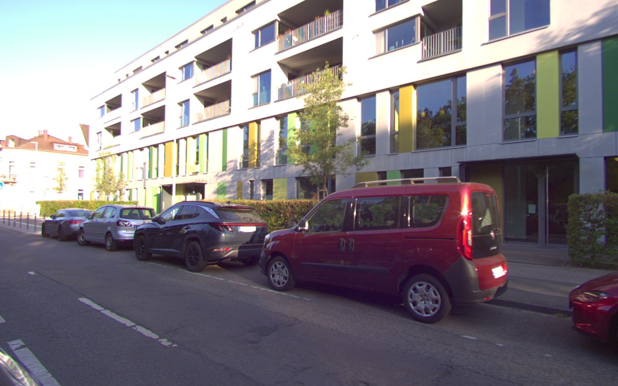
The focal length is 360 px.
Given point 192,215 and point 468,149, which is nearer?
point 192,215

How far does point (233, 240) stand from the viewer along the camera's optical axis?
810cm

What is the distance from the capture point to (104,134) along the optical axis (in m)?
41.0

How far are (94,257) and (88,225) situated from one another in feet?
15.6

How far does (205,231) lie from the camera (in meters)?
8.02

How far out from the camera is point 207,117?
28837 mm

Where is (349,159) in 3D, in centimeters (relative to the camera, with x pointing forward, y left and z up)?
(1818, -206, 164)

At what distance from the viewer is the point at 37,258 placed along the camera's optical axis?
9.14m

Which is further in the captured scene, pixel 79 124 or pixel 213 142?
pixel 79 124

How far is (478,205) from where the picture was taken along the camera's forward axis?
4526 millimetres

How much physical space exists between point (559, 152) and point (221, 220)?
11.6m

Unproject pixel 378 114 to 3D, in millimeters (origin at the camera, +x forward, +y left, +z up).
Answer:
(17129, -3314, 3599)

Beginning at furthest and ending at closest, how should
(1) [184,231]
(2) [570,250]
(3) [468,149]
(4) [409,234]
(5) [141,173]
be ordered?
(5) [141,173] → (3) [468,149] → (2) [570,250] → (1) [184,231] → (4) [409,234]

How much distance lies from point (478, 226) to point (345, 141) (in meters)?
11.5

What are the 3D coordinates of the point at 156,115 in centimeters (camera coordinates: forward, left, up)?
(3562, 1495, 741)

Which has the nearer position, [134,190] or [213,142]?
[213,142]

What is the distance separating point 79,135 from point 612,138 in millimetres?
74951

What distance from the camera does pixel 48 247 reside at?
39.6ft

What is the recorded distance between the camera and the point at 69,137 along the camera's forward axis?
211 ft

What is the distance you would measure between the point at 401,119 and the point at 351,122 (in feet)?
8.82

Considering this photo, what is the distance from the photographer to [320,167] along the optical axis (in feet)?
53.2

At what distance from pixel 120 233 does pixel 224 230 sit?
5827 mm

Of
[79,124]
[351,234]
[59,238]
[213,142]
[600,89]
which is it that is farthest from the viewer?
[79,124]
